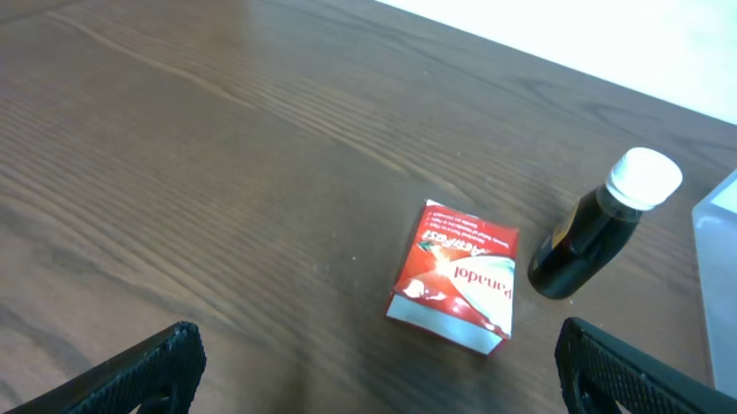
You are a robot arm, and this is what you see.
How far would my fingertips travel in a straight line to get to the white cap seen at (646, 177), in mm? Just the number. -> 185
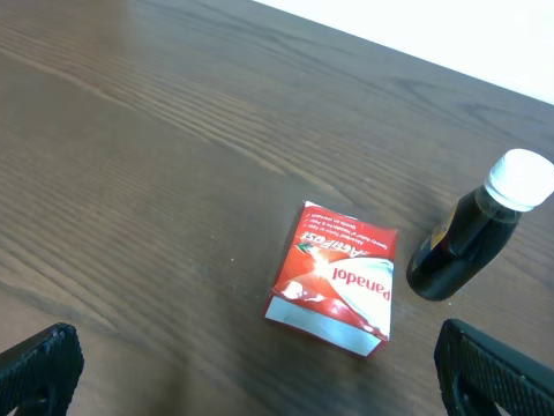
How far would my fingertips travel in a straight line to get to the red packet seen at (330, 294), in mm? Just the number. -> 135
